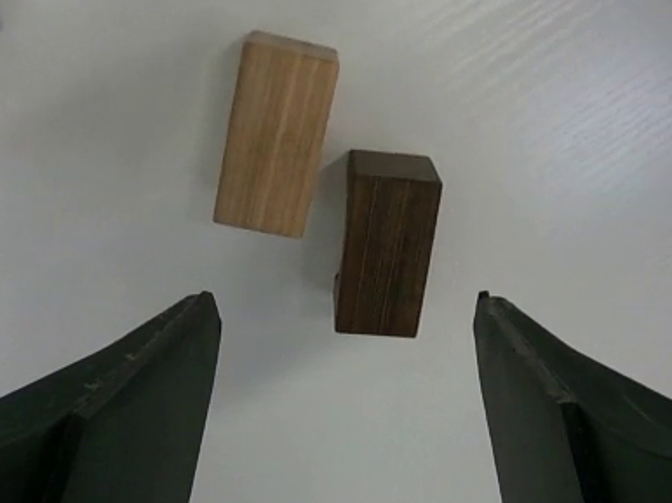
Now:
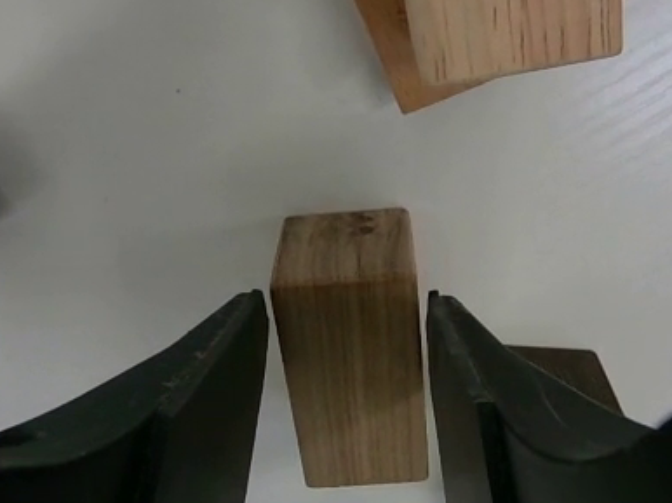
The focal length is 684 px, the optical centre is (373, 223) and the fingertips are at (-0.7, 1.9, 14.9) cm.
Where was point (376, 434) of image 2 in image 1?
[277, 184]
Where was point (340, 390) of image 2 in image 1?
[265, 136]
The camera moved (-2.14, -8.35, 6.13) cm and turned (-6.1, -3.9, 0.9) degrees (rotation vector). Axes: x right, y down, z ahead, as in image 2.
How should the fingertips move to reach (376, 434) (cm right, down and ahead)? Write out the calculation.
Same point in image 1: (277, 184)
Lens distortion: small
Corrected for the turn = (277, 184) rotated by (6.1, 3.9, -0.9) degrees = (322, 112)
Parallax in y = 112 - 434 = -322 px
Pixels from centre = 112 - 223 = -111 px
Depth = (focal length · move down - pixels from centre · move ahead) / parallax = (684 · (-8.35) - (-111) · 6.13) / (-322) = (-5711.4 - (-680.43)) / (-322) = -5030.97 / (-322) = 15.6 cm
Right of the camera = (x - centre x) · depth / focal length = (376 - 373) · 15.6 / 684 = 0.1 cm
Down from the camera = (y - centre y) · depth / focal length = (434 - 223) · 15.6 / 684 = 4.8 cm
Offset = (right, down, depth) - fingertips = (0.1, 4.8, 15.6) - (-0.7, 1.9, 14.9) = (0.8, 2.9, 0.7) cm
If I closed now, would that point be between the fingertips? no
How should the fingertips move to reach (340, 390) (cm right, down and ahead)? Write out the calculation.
Same point in image 1: (265, 136)
Lens distortion: small
Corrected for the turn = (265, 136) rotated by (6.1, 3.9, -0.9) degrees = (309, 63)
Parallax in y = 63 - 390 = -327 px
Pixels from centre = 63 - 223 = -160 px
Depth = (focal length · move down - pixels from centre · move ahead) / parallax = (684 · (-8.35) - (-160) · 6.13) / (-327) = (-5711.4 - (-980.8)) / (-327) = -4730.6 / (-327) = 14.5 cm
Right of the camera = (x - centre x) · depth / focal length = (340 - 373) · 14.5 / 684 = -0.7 cm
Down from the camera = (y - centre y) · depth / focal length = (390 - 223) · 14.5 / 684 = 3.5 cm
Offset = (right, down, depth) - fingertips = (-0.7, 3.5, 14.5) - (-0.7, 1.9, 14.9) = (0.0, 1.6, -0.4) cm
If I closed now, would that point be between the fingertips? yes
